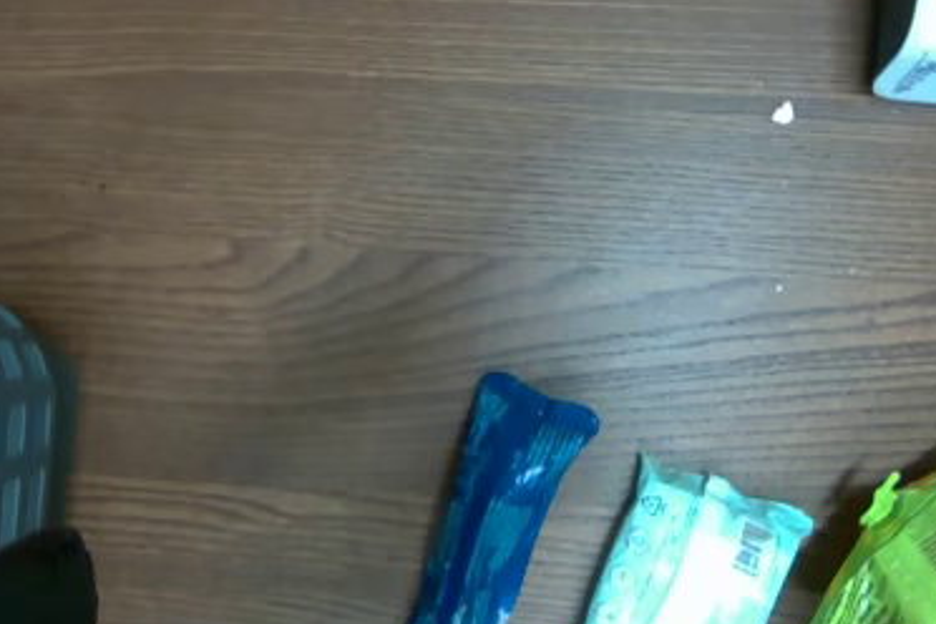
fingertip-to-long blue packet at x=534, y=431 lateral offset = 0.010m right
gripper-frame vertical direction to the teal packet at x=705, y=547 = Down
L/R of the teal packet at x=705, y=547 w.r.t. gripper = Right
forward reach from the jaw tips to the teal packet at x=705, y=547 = 0.213m
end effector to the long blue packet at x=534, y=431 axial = 0.239m
